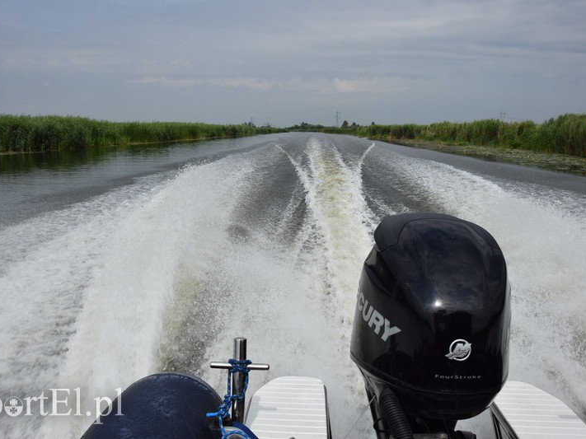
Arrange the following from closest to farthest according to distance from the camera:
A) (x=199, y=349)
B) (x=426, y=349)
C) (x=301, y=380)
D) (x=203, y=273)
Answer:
(x=426, y=349)
(x=301, y=380)
(x=199, y=349)
(x=203, y=273)

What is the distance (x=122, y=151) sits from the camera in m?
14.6

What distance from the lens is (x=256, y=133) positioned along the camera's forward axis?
5261cm

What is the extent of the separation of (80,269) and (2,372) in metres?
1.10

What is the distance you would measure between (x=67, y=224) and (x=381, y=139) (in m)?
26.4

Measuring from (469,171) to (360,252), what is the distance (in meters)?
5.04

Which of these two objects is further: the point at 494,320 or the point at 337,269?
the point at 337,269

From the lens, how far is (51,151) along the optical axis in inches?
574

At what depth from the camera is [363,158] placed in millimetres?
9981

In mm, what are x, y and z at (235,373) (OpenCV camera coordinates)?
(-169, 451, 1291)

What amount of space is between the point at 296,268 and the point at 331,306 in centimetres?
57

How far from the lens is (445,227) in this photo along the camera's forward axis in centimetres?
150

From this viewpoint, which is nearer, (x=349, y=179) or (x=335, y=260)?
(x=335, y=260)

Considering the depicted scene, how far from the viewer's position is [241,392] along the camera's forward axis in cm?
129

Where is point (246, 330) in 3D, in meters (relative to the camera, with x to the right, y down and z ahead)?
(-0.27, 0.64, 2.54)

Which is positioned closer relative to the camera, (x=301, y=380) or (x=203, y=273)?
(x=301, y=380)

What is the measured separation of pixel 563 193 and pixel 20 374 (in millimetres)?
6008

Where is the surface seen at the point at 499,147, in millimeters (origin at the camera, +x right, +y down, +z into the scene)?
(8053, -2791, 17211)

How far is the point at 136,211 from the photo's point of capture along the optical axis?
4460 mm

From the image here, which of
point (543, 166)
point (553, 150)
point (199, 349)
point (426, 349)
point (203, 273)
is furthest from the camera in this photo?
point (553, 150)

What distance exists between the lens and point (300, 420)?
5.40 ft

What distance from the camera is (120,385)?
2.13 meters

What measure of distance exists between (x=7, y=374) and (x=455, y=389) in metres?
1.91
